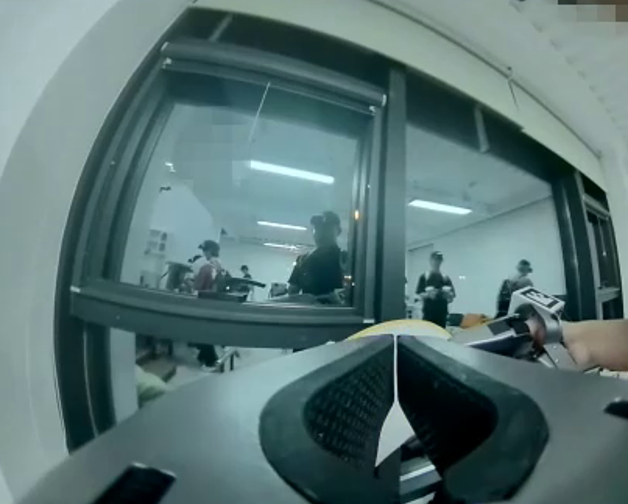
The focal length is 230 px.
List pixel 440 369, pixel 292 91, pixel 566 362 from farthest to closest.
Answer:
pixel 292 91 > pixel 566 362 > pixel 440 369

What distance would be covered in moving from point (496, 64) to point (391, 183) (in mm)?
1271

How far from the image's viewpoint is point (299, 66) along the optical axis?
712 millimetres

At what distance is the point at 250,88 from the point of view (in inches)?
28.47

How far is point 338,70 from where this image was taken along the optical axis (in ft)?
2.562

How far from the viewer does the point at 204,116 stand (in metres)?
0.839

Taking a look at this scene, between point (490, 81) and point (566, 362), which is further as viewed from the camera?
point (490, 81)

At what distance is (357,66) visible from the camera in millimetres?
790

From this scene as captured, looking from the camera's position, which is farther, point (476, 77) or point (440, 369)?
point (476, 77)

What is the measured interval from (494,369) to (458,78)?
129.5 centimetres

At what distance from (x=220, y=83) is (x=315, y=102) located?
1.115 ft

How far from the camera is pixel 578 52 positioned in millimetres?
638

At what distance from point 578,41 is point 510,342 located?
231.1 cm

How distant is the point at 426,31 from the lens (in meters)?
0.825

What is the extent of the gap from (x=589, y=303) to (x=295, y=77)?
87.47 inches

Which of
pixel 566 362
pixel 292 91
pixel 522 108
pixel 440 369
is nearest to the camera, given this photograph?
pixel 440 369

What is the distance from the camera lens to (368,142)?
0.763m

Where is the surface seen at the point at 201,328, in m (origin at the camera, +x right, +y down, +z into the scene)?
(-0.282, 0.188, 0.589)

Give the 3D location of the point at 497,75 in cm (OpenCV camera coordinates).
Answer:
(106.0, -110.4, 90.6)

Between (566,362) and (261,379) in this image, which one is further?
(566,362)

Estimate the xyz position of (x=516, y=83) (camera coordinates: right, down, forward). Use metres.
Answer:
(1.287, -1.152, 0.943)

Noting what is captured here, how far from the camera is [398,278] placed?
650 millimetres

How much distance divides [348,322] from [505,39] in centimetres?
173.9
